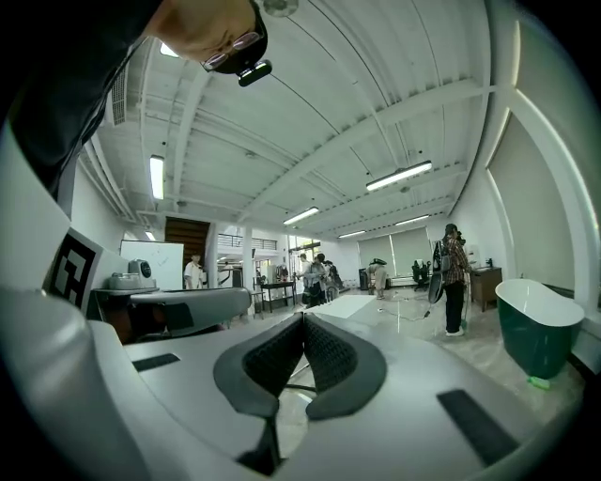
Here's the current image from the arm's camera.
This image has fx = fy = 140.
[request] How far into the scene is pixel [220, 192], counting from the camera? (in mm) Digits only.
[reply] 2791
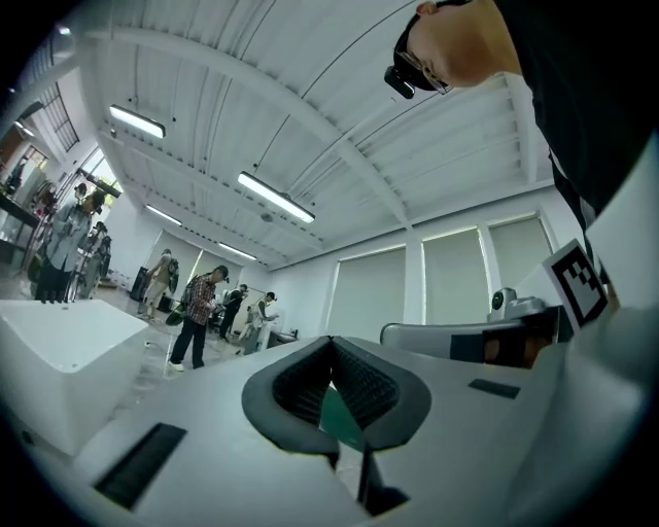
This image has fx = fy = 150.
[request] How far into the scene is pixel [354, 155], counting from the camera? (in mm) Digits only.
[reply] 1475
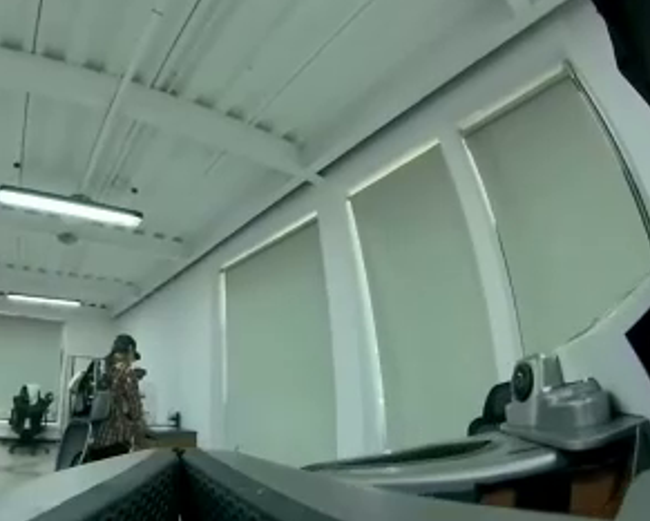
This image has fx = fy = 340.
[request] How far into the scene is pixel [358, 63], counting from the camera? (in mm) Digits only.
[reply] 2078
